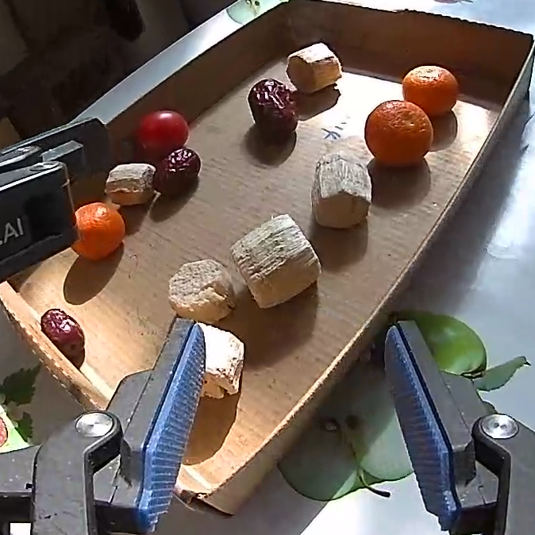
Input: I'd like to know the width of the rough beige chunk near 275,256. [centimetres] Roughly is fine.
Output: 3 cm.
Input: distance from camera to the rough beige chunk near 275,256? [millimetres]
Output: 191 mm.
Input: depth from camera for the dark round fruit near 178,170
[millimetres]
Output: 270 mm.
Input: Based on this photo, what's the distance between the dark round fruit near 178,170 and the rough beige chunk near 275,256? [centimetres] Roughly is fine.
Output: 11 cm.
